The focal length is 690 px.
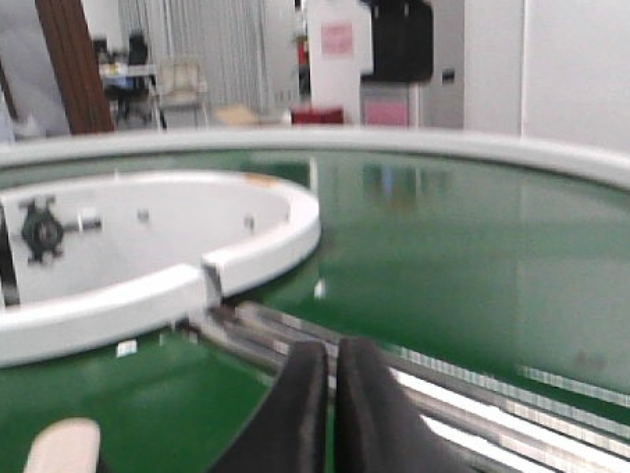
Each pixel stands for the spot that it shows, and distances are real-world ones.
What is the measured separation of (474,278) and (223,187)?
49.7 cm

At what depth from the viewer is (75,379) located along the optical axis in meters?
0.56

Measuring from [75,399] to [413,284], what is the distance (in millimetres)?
351

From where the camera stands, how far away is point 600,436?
441 millimetres

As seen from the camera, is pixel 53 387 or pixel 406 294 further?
pixel 406 294

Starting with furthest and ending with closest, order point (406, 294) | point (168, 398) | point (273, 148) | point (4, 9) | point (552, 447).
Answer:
point (4, 9)
point (273, 148)
point (406, 294)
point (168, 398)
point (552, 447)

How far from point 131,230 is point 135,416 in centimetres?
67.3

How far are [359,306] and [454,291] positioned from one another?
9.9 centimetres

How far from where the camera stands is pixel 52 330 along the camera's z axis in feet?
1.93

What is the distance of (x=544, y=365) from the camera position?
0.54 metres

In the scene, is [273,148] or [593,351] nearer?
[593,351]

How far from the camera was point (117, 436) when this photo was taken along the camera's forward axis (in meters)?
0.48

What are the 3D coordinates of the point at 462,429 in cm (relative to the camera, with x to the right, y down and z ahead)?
(9.8, 12.8, 46.0)

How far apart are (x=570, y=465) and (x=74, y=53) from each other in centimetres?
190.1

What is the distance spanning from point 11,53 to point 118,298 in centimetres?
185.0

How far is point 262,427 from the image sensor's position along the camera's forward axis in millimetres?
89

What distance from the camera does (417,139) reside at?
4.792ft

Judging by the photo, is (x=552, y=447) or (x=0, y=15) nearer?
(x=552, y=447)

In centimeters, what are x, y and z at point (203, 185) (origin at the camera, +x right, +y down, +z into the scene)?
(-17.8, -8.2, 110.5)

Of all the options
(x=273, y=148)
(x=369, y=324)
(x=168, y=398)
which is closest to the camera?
(x=168, y=398)

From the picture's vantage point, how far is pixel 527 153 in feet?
4.14

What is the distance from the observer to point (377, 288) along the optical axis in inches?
28.20

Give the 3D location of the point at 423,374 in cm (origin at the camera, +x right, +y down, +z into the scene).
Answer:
(8.4, 10.7, 53.2)
